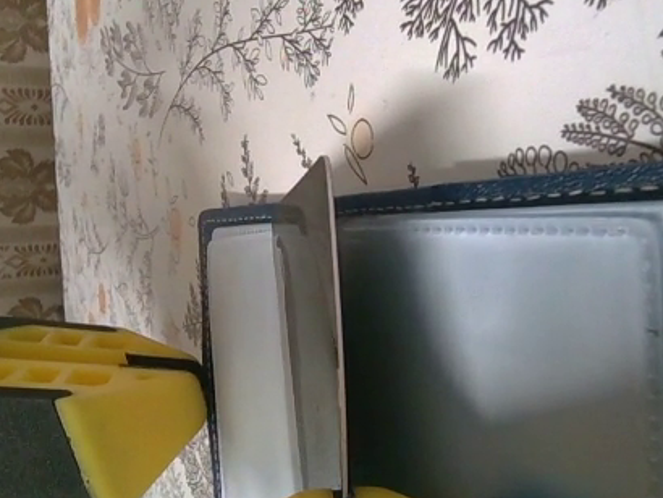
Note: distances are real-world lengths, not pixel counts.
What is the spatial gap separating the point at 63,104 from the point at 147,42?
0.230 metres

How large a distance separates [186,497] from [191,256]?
10.1 centimetres

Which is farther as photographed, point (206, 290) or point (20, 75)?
point (20, 75)

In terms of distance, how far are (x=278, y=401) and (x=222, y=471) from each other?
45 millimetres

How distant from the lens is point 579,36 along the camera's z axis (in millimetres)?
76

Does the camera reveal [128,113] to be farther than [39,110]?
No

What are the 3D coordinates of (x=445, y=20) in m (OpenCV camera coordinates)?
(0.017, -0.034, 0.096)

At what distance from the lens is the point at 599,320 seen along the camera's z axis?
68 mm

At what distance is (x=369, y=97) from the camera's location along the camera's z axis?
0.376 ft

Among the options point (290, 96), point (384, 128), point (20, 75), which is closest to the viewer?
point (384, 128)

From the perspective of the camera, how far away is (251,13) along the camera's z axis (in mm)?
157

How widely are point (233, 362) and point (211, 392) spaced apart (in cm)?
1.7

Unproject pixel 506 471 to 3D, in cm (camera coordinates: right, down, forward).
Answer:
(2.3, 3.0, 8.3)

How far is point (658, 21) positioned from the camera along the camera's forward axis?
6.7 cm

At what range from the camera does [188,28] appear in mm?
198

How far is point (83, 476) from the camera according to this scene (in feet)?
0.470

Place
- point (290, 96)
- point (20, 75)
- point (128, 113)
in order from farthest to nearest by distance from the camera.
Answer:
point (20, 75) > point (128, 113) > point (290, 96)

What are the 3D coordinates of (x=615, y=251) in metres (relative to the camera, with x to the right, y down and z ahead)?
(0.030, 0.000, 0.066)

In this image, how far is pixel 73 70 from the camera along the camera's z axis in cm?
39.2

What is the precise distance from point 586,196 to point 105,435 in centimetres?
12.2

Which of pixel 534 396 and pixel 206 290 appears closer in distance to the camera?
pixel 534 396

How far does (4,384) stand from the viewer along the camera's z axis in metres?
0.146

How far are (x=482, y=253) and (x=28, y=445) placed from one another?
11.3cm
